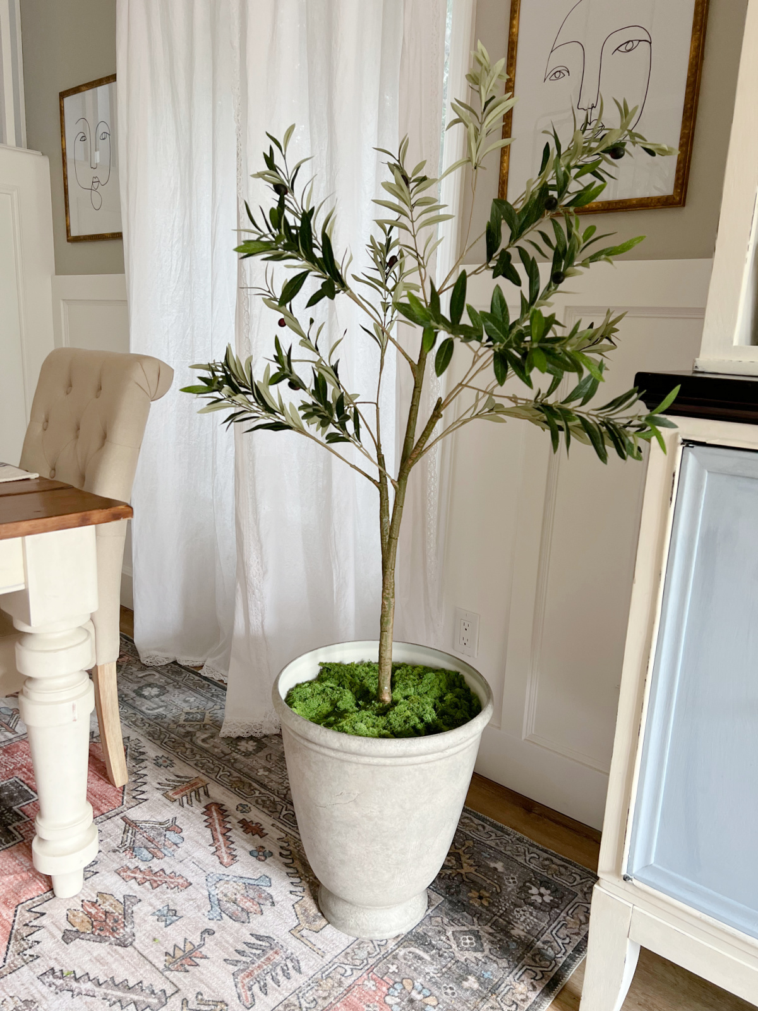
Q: How far does the camera sit from the white urn planter? Tell me briefly.
A: The white urn planter sits about 1.86 m away.
Q: Please report the distance between the lens and the potted olive tree at column 410, row 692. Tell me briefly.
A: Approximately 2.03 m.
Q: Does the camera see pixel column 561, row 606 at a greater distance than the planter rim? Return a boolean.
A: True
Q: In this image, is the green moss over 1 m away from the camera? Return a boolean.
A: True
Q: Estimate the true distance between the white urn planter at column 377, row 799 and the green moss at column 376, row 719. Tell me briefly.
A: Close to 0.15 m.
Q: Which one's nearer, pixel column 653, row 98 or pixel column 726, row 328? Tell me briefly.
A: Pixel column 726, row 328 is the nearer one.
Q: Where along the depth axis is pixel column 659, row 770, counting from the camera? Tell me briefly.
A: About 1.71 m.
